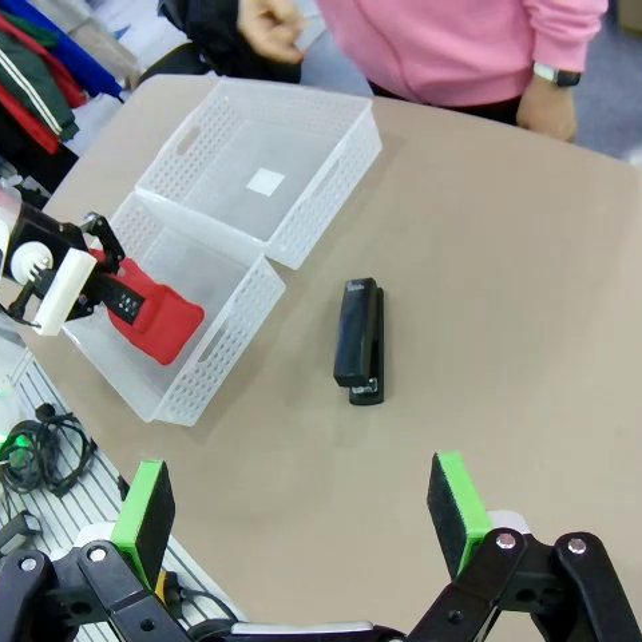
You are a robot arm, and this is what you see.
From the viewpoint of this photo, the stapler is 42.2 cm away.
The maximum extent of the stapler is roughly 11.9 cm.
